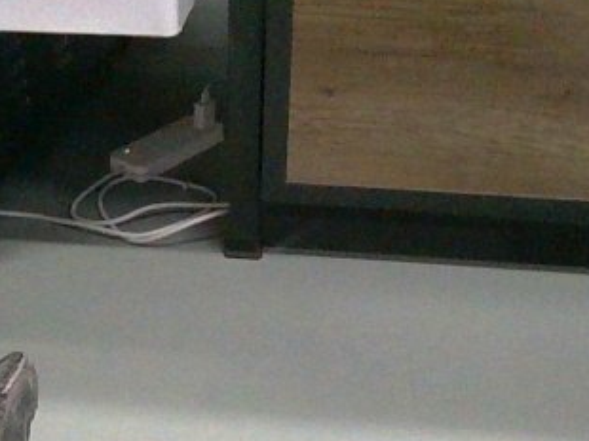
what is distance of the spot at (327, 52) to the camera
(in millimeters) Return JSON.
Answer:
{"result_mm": 899}
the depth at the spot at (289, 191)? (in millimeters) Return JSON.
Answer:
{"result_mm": 994}
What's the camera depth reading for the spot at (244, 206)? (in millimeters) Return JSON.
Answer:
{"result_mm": 1006}
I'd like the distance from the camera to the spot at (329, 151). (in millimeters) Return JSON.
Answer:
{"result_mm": 967}
